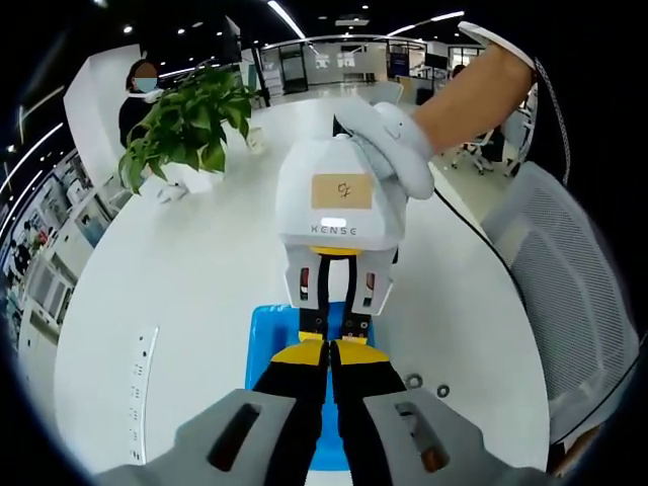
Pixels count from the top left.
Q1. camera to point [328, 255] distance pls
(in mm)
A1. Close to 164 millimeters.

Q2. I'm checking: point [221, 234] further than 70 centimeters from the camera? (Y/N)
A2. N

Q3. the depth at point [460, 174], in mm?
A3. Its depth is about 1763 millimeters.

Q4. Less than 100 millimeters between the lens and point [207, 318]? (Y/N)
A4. N

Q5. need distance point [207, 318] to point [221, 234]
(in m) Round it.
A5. Roughly 0.18 meters.

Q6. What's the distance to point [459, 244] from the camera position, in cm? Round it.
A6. 30 centimeters from the camera.

